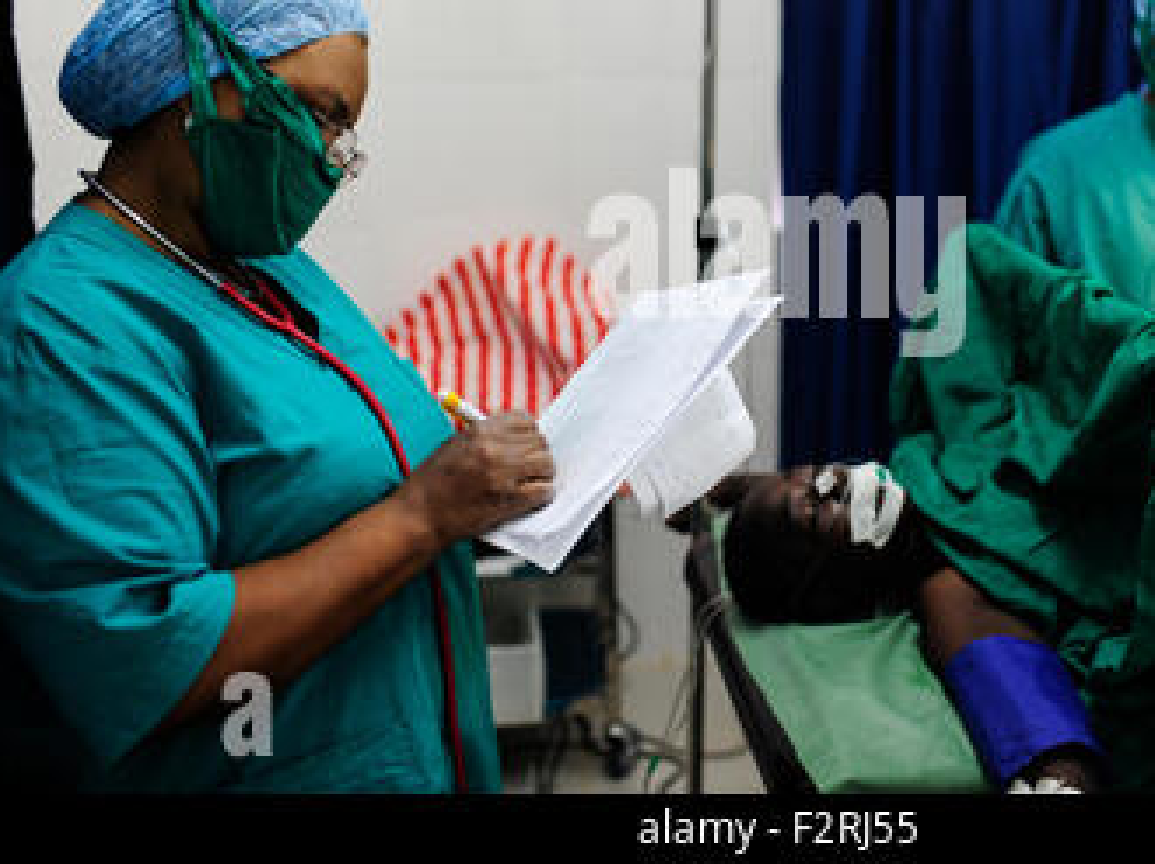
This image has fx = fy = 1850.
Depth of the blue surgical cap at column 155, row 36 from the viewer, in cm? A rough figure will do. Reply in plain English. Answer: Somewhere near 148 cm.
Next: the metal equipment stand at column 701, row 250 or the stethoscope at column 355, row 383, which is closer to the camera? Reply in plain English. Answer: Closer: the stethoscope
